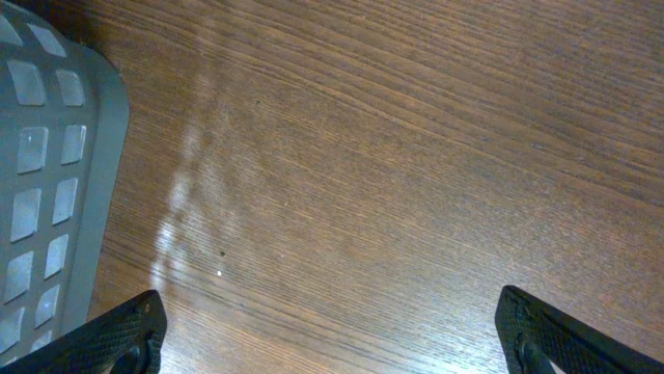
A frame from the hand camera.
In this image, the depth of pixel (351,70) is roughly 19.7 cm.
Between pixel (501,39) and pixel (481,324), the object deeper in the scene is pixel (481,324).
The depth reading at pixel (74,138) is 17.8 cm.
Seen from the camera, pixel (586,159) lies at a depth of 18.4 cm.
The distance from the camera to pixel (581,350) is 6.4 cm.
